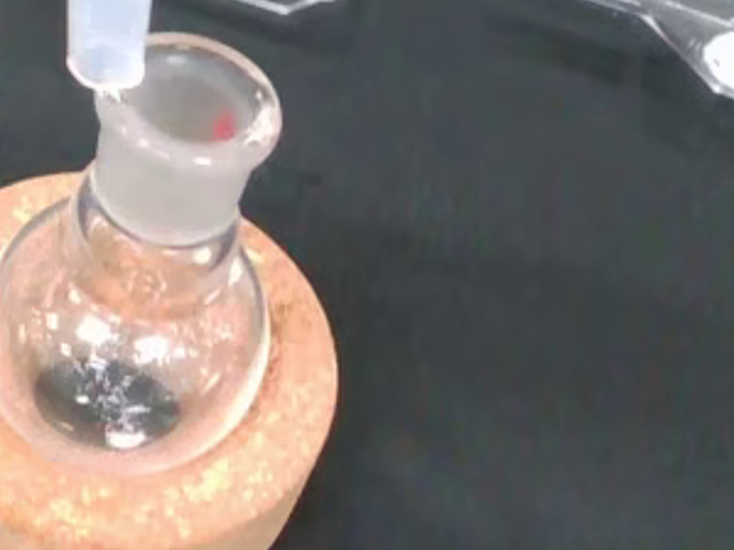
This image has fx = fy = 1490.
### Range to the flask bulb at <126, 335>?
236 millimetres.

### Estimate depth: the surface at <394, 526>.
285 millimetres.

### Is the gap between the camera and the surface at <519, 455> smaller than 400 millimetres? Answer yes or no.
Yes.

